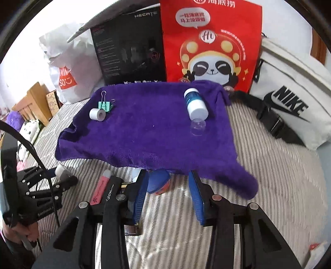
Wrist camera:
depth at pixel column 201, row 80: 0.277 m
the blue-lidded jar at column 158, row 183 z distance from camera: 0.148 m
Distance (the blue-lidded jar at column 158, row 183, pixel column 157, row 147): 0.078 m
